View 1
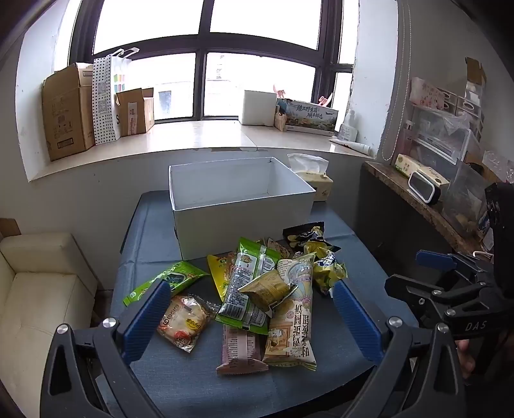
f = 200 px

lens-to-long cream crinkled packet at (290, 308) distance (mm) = 256
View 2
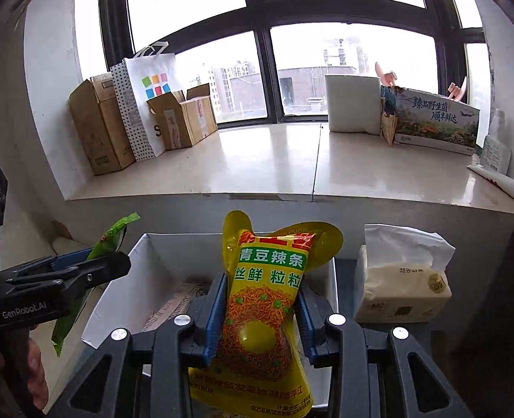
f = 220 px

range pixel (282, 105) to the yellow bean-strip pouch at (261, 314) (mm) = 839
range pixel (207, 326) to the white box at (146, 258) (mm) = 301
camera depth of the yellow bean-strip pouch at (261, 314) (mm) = 84
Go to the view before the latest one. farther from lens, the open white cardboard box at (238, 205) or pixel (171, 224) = pixel (171, 224)
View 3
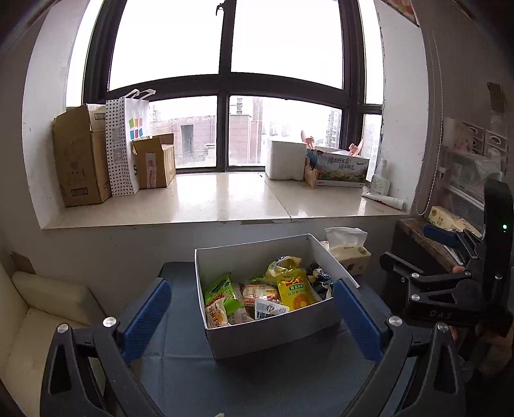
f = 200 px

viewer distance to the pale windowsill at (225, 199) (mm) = 652
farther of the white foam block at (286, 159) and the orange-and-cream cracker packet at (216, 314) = white foam block
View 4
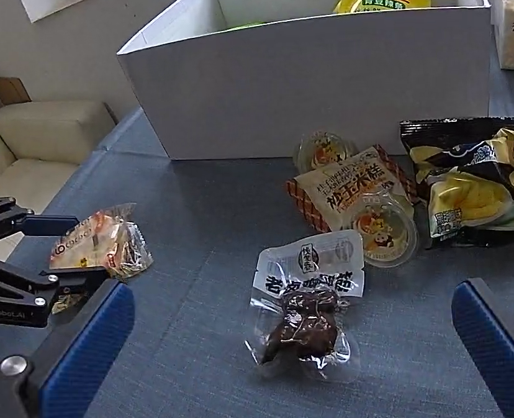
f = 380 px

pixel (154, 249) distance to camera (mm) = 296
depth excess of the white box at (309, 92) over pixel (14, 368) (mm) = 194
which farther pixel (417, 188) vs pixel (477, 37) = pixel (417, 188)
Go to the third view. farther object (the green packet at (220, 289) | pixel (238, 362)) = green packet at (220, 289)
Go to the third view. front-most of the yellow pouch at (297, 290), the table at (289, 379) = table
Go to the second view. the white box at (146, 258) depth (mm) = 319
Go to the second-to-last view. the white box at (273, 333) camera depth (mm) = 301
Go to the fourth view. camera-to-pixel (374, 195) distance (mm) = 209
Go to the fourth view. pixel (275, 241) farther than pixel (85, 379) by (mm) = 183
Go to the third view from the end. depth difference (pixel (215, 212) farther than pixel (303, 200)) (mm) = 68
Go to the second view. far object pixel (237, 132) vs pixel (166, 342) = pixel (237, 132)
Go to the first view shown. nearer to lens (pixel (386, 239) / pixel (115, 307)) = pixel (115, 307)
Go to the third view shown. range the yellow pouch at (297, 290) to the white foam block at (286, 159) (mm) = 625
